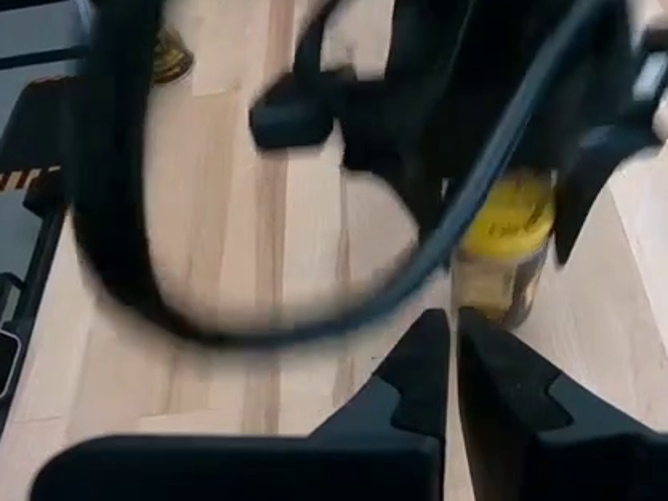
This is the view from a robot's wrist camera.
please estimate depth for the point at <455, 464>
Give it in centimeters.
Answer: Somewhere near 28.4 centimeters.
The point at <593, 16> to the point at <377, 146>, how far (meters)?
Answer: ~0.085 meters
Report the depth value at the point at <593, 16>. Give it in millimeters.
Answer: The camera is 115 millimeters from the point at <593, 16>.
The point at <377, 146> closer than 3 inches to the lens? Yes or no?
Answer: no
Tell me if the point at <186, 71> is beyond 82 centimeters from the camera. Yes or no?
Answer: no
